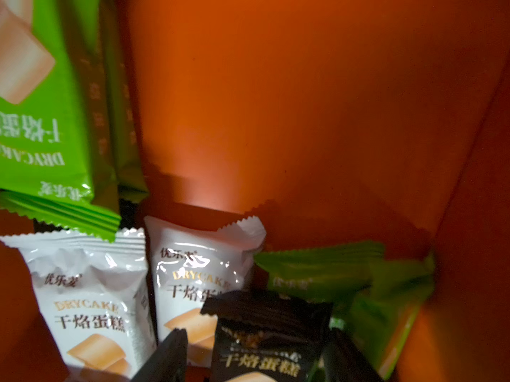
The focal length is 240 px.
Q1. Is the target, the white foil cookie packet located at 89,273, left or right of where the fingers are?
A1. Left.

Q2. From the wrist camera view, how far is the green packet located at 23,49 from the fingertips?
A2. 11.7 cm.

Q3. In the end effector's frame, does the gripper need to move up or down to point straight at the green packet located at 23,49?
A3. Up.

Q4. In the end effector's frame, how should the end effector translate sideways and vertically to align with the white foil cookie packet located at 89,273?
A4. Left: 6.7 cm and up: 2.2 cm.

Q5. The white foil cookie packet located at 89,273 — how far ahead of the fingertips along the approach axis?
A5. 1.2 cm.

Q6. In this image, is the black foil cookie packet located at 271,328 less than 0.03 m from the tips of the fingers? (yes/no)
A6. Yes.

